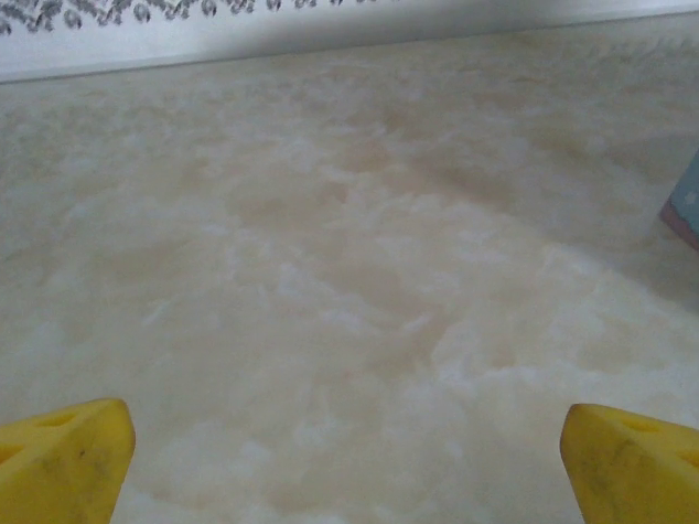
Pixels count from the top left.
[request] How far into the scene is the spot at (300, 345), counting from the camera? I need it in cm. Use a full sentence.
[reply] The camera's distance to the spot at (300, 345) comes out to 18.2 cm.
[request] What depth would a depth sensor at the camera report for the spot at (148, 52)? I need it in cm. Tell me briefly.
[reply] The spot at (148, 52) is at a depth of 41.1 cm.
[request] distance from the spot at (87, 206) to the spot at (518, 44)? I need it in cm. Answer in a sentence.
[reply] The vector from the spot at (87, 206) to the spot at (518, 44) has a length of 40.5 cm.
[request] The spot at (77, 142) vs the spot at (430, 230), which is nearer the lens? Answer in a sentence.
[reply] Of the spot at (430, 230) and the spot at (77, 142), the one nearer the lens is the spot at (430, 230).
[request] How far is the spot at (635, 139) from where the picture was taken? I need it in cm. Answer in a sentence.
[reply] The distance between the lens and the spot at (635, 139) is 29.4 cm.
